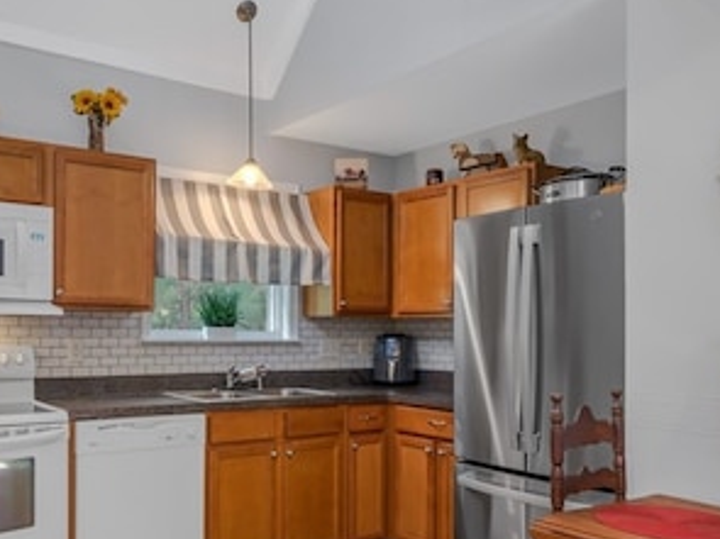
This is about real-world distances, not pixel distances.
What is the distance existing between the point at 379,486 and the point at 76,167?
2.47m

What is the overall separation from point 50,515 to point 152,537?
0.55 meters

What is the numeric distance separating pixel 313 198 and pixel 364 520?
210 cm

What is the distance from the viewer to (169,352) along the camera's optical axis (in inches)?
165

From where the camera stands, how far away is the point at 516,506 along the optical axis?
319 centimetres

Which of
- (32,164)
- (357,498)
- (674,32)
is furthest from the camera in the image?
(357,498)

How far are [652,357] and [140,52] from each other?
3.18 metres

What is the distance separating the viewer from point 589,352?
2.97m

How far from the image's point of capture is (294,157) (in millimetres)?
4915

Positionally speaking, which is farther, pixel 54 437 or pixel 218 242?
pixel 218 242

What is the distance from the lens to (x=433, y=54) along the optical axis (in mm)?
3626

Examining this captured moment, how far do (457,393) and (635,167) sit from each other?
1.33 meters

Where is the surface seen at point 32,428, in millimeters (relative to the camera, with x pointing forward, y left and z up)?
(2915, 1441, -696)

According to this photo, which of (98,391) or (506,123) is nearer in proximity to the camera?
(98,391)

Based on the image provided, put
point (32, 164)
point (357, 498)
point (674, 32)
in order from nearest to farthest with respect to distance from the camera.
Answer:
1. point (674, 32)
2. point (32, 164)
3. point (357, 498)

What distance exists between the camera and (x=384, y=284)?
4806mm

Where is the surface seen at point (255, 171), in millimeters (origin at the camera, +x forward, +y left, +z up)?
(3597, 541, 479)

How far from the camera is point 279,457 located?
12.4 ft

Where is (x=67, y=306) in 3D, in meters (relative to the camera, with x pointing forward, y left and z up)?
(3.44, 1.49, -0.19)

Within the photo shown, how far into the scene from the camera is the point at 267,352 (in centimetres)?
465

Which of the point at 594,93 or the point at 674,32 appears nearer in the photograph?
the point at 674,32

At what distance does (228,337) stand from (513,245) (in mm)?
2013

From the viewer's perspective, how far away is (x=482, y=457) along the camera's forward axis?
133 inches
